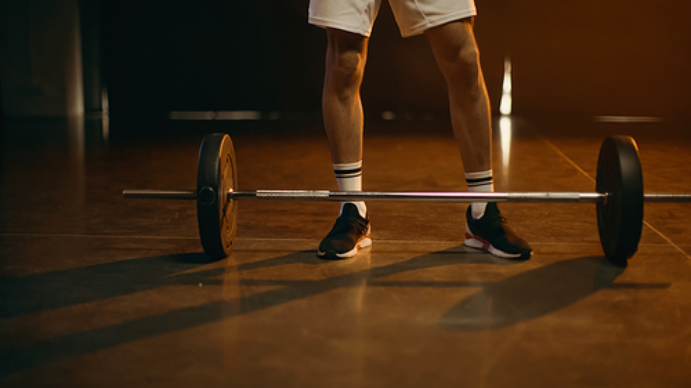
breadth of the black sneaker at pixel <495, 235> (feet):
0.4
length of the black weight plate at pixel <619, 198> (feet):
1.2
